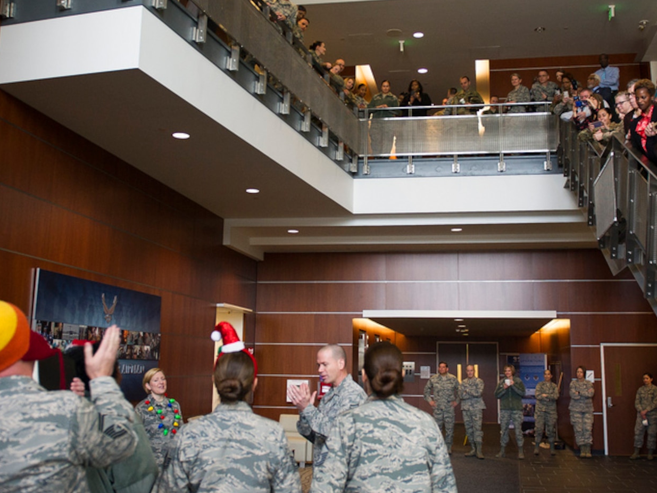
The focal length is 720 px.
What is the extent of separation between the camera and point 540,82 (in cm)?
1185

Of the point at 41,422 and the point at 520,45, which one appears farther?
the point at 520,45

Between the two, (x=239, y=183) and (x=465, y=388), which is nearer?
(x=239, y=183)

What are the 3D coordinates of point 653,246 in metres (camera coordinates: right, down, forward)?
(2.73, -0.01, 6.08)

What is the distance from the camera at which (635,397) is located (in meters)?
13.2

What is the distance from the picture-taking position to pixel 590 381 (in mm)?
13165

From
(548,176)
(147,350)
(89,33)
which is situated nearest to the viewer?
(89,33)

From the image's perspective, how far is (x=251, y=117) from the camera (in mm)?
8011

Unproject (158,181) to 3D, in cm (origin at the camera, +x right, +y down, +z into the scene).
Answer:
(-233, -90, 982)

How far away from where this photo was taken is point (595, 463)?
39.6 feet

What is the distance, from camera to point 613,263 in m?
7.37

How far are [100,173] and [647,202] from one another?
5780mm

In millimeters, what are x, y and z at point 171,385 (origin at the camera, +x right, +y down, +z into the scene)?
(-2153, 1900, 9986)

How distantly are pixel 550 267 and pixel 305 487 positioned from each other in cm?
673

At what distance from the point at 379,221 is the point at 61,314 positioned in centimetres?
567

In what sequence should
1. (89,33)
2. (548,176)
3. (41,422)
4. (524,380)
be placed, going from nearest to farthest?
(41,422)
(89,33)
(548,176)
(524,380)

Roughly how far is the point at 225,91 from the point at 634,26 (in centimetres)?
1021

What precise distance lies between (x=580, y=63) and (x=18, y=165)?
43.3ft

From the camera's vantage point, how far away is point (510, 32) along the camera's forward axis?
14.6m

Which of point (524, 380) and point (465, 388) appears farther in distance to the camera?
point (524, 380)

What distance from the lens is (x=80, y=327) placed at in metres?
7.72

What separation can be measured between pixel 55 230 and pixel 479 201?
6.37 meters

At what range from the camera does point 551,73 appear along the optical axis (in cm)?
1621
